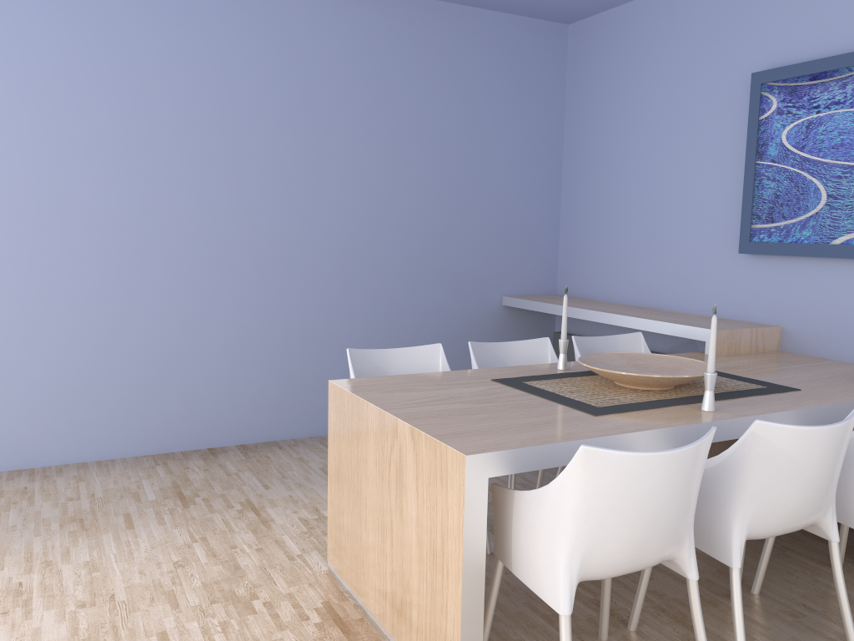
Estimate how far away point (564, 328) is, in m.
3.021
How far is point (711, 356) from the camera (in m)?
2.352
